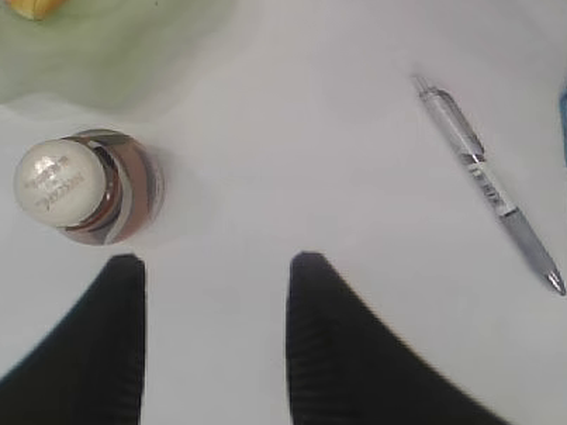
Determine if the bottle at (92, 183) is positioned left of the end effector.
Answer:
Yes.
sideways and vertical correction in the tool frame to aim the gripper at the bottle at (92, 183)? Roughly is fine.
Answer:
44mm to the left, then 39mm down.
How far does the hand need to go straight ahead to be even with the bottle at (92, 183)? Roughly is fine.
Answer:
127mm.
